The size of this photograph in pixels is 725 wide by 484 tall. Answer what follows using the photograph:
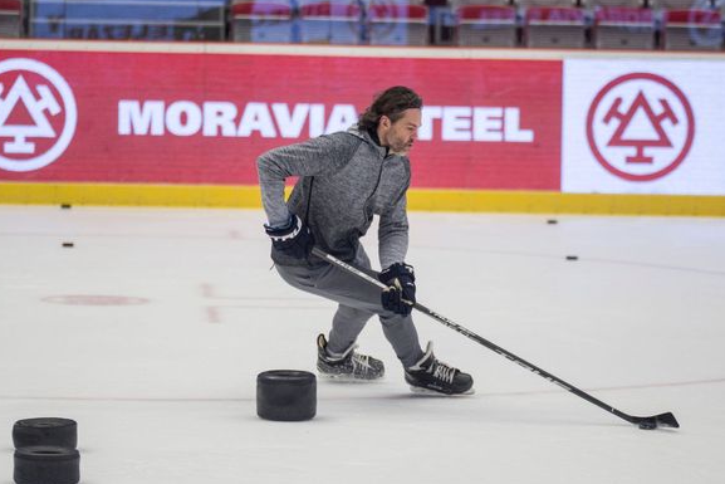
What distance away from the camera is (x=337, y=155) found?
201 inches

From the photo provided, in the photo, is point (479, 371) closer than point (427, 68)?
Yes

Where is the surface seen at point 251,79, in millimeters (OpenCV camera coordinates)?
(-1024, -1501, 14551)

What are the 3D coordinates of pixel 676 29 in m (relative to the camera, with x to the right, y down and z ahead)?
(3.06, -2.07, 15.31)

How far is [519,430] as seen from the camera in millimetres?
4687

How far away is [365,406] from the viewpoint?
16.7ft

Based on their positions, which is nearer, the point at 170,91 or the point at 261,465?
the point at 261,465

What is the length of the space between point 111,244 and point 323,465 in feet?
22.6

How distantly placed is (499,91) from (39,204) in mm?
4375

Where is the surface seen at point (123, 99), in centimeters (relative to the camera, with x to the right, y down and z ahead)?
(-220, -131, 1445)

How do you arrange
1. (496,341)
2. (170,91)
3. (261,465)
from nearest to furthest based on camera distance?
(261,465)
(496,341)
(170,91)

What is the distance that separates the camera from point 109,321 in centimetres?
698

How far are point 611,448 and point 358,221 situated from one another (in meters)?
1.29

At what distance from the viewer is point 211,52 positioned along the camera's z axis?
14.5 meters

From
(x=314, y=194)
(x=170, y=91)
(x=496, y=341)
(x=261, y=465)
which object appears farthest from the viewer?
(x=170, y=91)

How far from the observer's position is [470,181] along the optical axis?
14.7 metres

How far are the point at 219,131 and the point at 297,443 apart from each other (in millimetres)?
10264

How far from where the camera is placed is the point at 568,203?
14683mm

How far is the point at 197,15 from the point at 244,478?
11.2 m

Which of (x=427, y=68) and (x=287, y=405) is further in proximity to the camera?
(x=427, y=68)

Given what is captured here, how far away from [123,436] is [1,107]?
10236mm

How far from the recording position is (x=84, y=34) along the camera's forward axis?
14484 mm

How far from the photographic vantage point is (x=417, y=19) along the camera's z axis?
1505cm
